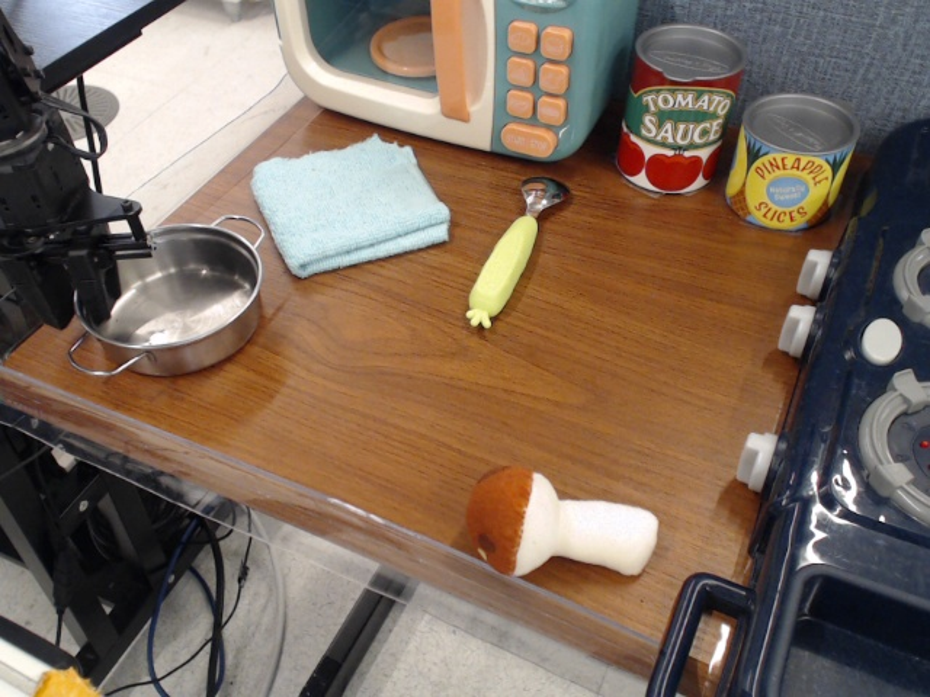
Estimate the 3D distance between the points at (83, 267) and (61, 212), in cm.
2.9
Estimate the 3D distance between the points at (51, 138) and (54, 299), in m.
0.089
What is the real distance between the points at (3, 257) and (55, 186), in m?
0.048
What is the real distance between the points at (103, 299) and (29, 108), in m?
0.100
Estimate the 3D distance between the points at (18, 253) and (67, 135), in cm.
6.5
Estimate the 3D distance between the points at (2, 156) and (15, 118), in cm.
1.8
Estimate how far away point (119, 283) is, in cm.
48.6
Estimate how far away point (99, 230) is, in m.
0.456
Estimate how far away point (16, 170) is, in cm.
41.5
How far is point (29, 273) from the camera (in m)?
0.454
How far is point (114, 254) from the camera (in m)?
0.455
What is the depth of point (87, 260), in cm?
44.6
